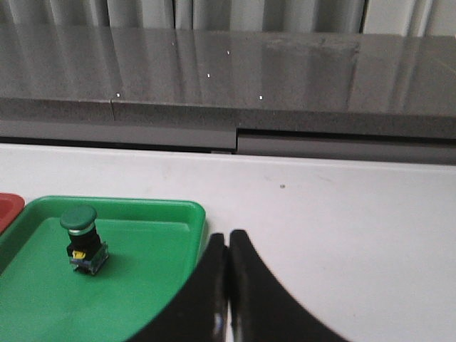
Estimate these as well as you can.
**Question:** If someone accidentally deleted half the image and the green button located at (78, 217) survived, which half went, right or left?
**Answer:** right

**Question:** If I pad the canvas so the red tray located at (11, 203) ends up centred, which side needs no padding, left or right?
**Answer:** right

